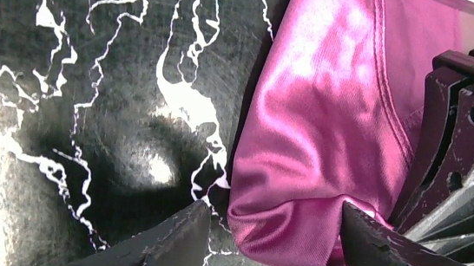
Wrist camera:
[request] Would lining up on the cloth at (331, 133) mean heading right?
[reply] yes
[request] How far ahead of your fingertips is the cloth, counting only the way the gripper faces, in centimetres?
[reply] About 4.2 cm along the axis.
